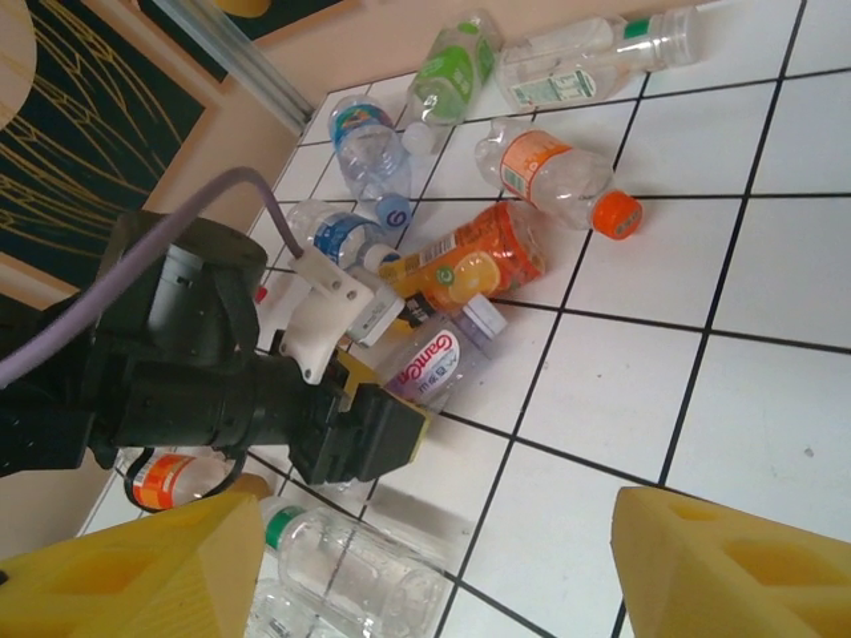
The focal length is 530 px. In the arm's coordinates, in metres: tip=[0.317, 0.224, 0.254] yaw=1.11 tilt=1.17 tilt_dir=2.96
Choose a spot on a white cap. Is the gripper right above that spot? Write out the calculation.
White cap: at (480, 309)
Going straight down, the gripper lands at: (704, 628)
Offset right in the picture ≈ -0.082 m
Offset up in the picture ≈ 0.201 m
Picture right, in the arm's axes = (cos(yaw), sin(yaw)) = (cos(1.11), sin(1.11)) = (0.445, 0.896)
Picture up, in the arm's axes = (-sin(yaw), cos(yaw)) = (-0.896, 0.445)
Move = offset right × picture right + offset up × picture up = -0.082 × (0.445, 0.896) + 0.201 × (-0.896, 0.445) = (-0.217, 0.016) m
Goal = tip + move = (0.317, 0.224) + (-0.217, 0.016) = (0.100, 0.240) m
Length of the move = √((-0.217)² + 0.016²) = 0.218 m
Lined up (within 0.02 m)? 0.218 ≥ 0.02, so no
